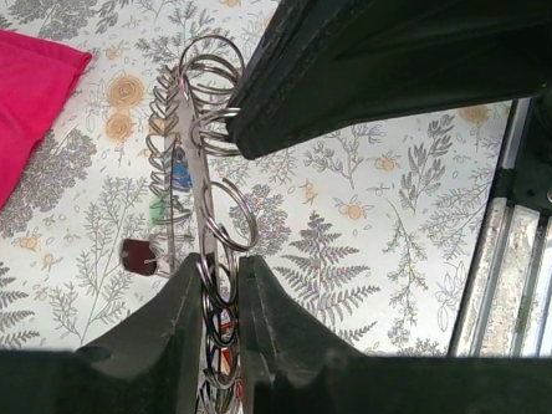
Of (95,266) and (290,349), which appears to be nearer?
(290,349)

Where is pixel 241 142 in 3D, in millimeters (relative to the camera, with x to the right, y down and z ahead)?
(-9, -17, 125)

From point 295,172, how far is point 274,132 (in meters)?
0.341

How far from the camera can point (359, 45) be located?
10.7 cm

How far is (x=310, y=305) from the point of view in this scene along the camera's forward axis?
16.58 inches

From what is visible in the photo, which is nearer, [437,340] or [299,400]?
[299,400]

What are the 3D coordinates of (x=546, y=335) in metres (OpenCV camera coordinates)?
(0.222, 0.106, 0.417)

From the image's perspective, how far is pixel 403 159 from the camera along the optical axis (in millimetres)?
469

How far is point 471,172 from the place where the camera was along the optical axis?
0.466 metres

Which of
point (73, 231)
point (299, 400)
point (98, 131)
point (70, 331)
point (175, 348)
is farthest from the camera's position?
point (98, 131)

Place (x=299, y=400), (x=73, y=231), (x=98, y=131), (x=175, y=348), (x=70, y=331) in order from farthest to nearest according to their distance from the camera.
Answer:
(x=98, y=131), (x=73, y=231), (x=70, y=331), (x=175, y=348), (x=299, y=400)

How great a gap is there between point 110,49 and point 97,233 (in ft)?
0.684

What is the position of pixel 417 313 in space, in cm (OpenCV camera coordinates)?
(11.8, 9.0, 42.1)

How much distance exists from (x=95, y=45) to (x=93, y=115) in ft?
0.288

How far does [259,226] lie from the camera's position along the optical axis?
0.444 meters

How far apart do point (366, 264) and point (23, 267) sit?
12.28 inches

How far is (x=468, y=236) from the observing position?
0.445 m

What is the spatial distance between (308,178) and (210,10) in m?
0.226

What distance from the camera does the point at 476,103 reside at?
4.90 inches

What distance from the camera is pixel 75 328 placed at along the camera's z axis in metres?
0.409

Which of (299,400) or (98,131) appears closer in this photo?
(299,400)

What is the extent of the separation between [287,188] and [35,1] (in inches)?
14.54

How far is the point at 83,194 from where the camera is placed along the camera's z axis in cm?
45.1
